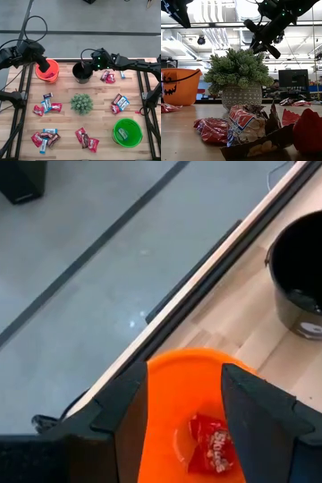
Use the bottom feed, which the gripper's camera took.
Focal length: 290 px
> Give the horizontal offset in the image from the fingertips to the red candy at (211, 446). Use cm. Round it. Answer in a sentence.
I need to move sideways to line up with the red candy at (211, 446), and the move is 5 centimetres to the right.
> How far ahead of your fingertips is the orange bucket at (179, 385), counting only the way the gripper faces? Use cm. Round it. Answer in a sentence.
Along the tool axis, the orange bucket at (179, 385) sits beyond the tool tip by 21 centimetres.
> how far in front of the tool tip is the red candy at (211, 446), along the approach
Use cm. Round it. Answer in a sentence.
The along-axis distance from the fingertips to the red candy at (211, 446) works out to 19 centimetres.
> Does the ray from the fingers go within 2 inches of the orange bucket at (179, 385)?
no
